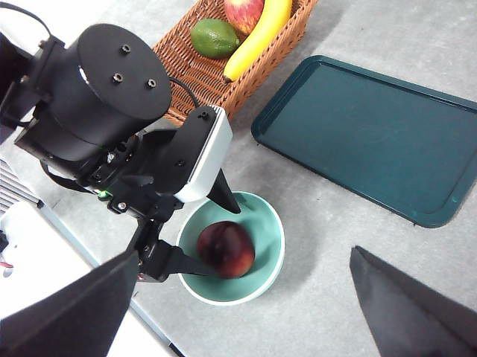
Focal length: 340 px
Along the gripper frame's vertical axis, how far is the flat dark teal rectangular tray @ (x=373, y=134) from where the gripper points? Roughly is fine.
down: 0.03 meters
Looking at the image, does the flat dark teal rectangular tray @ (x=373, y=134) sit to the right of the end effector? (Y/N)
Y
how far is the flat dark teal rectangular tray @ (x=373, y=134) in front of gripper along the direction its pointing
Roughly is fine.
0.30 meters
